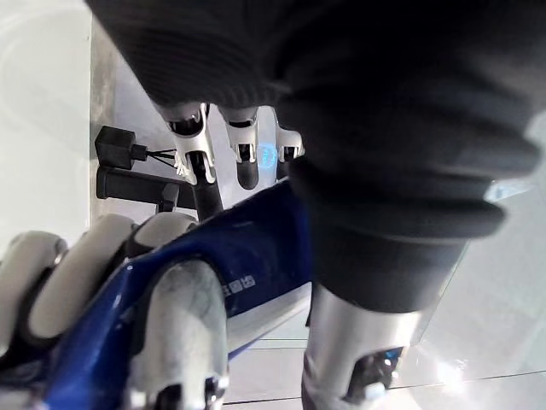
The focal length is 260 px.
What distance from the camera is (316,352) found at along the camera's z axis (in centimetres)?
7.7

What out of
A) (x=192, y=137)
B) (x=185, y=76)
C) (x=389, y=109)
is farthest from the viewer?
(x=192, y=137)

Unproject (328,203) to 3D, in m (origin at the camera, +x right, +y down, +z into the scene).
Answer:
(0.012, -0.002, 0.063)

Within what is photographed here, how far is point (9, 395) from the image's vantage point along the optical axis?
0.065 m

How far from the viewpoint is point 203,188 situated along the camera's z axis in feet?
0.506

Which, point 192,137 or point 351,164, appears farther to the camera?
point 192,137

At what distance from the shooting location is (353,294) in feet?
0.219

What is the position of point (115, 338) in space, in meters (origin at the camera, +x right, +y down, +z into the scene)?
(-0.041, 0.031, 0.064)

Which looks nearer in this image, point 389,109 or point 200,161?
point 389,109

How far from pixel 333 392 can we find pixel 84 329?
0.218ft

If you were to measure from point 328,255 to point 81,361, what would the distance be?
6.5 centimetres

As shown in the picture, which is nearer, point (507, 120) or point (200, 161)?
point (507, 120)

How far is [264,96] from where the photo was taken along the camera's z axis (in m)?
0.079

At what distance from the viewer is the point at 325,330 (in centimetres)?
7.4

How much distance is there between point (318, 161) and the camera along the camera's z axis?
0.065 meters

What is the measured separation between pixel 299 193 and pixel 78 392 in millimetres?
74

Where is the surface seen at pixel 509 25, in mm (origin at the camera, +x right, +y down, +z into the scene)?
(41, -34, 46)

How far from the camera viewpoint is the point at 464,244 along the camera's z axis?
0.062 m

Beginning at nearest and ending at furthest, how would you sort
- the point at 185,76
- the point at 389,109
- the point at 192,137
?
the point at 389,109, the point at 185,76, the point at 192,137

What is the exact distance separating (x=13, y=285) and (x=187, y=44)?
0.090m

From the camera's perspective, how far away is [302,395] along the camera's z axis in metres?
0.085

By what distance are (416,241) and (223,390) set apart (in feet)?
0.217

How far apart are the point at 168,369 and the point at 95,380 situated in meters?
0.018
